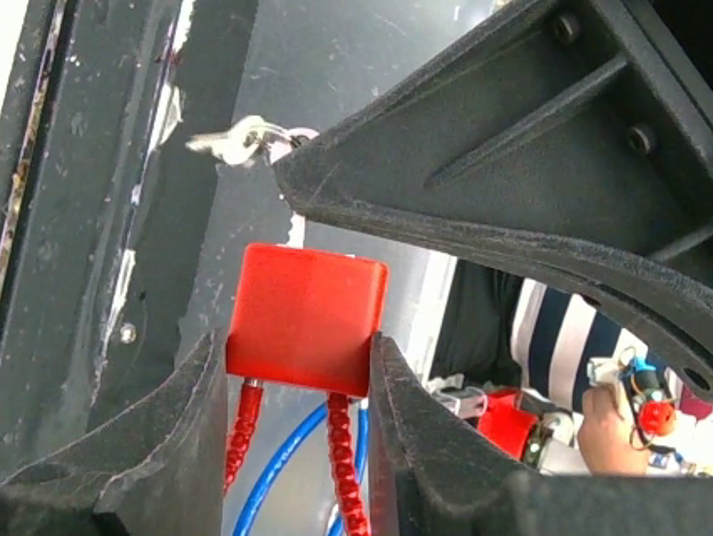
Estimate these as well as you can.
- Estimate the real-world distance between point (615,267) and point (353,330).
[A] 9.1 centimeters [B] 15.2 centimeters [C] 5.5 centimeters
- C
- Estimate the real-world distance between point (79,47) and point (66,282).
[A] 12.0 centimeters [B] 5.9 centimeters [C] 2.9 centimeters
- A
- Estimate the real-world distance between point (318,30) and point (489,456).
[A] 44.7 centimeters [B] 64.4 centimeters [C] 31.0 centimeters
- A
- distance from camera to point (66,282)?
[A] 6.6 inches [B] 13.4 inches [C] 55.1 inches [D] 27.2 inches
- B
